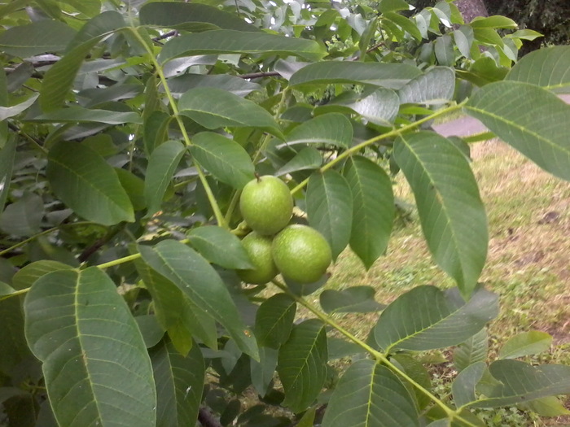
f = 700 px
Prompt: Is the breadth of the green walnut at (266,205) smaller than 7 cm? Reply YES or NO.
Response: YES

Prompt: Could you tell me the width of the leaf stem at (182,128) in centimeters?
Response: about 0.4 cm

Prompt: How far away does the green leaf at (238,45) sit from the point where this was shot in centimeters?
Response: about 57.9 cm

